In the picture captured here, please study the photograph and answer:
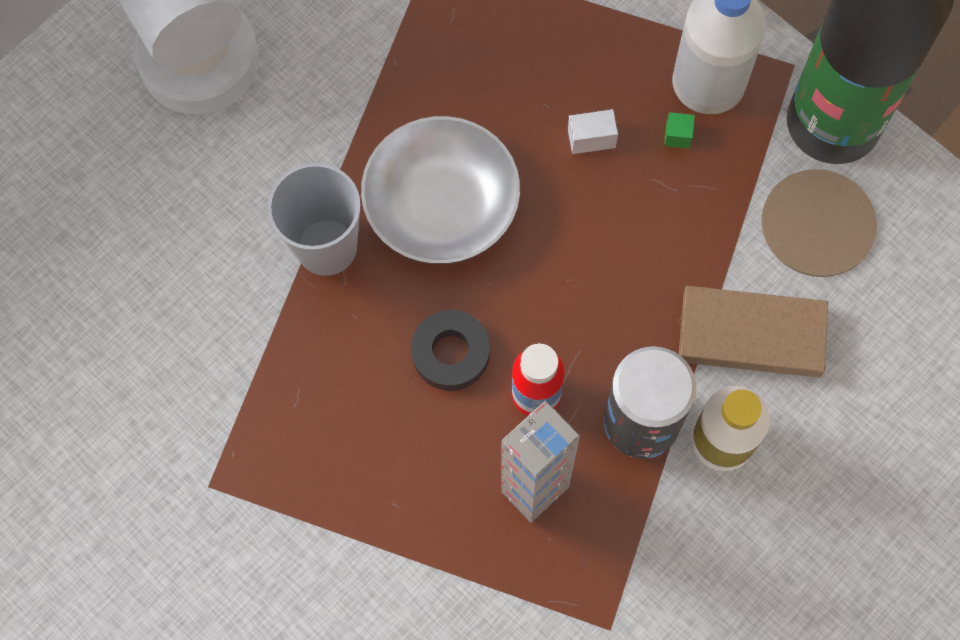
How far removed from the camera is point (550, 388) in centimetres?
124.2

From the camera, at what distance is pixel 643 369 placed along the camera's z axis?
1198 millimetres

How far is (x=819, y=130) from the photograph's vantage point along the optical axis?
4.380 feet

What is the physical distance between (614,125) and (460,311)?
0.725ft

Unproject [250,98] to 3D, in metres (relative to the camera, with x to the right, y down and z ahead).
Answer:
(-0.214, -0.207, 1.411)

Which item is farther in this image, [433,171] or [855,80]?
[433,171]

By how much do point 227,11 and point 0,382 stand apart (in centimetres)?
38.1

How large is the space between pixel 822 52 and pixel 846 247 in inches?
7.64

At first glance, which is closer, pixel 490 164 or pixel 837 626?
pixel 837 626

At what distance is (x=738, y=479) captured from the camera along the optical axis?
1295 mm

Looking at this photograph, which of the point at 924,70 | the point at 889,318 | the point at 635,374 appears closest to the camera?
the point at 635,374

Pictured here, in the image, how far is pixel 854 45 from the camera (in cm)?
119.1

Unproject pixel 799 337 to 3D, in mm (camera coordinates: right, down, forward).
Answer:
(277, 15, 1311)

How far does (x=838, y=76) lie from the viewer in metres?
1.243

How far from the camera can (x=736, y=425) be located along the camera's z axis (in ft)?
3.929

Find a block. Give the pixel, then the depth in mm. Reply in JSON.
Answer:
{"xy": [679, 130], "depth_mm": 1369}

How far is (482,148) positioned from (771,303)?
293mm

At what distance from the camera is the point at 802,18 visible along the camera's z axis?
7.033ft
